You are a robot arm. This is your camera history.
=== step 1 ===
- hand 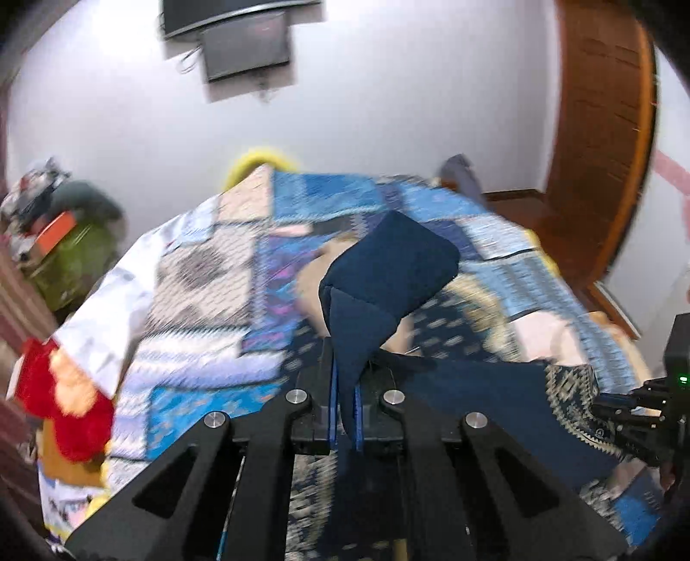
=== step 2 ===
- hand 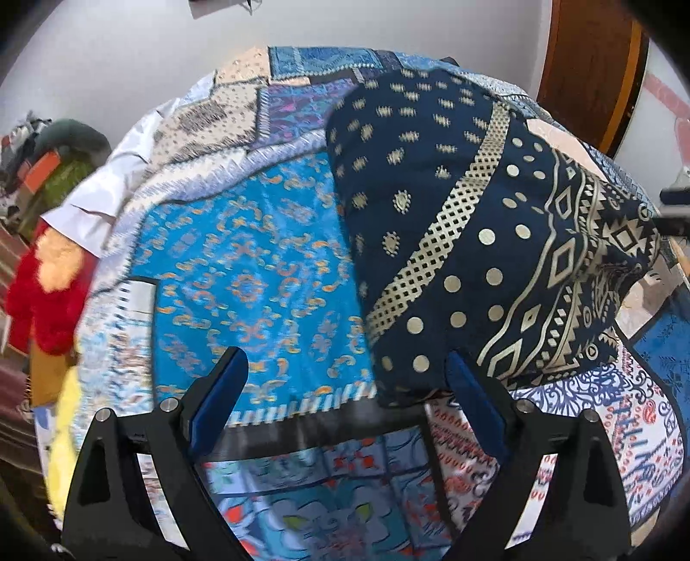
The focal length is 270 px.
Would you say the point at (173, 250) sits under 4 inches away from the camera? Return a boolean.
False

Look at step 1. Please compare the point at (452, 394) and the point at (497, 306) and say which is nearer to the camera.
point at (452, 394)

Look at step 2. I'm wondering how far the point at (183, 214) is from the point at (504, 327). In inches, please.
13.0

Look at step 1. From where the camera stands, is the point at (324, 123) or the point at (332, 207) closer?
point at (332, 207)

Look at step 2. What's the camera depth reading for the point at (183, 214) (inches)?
10.6

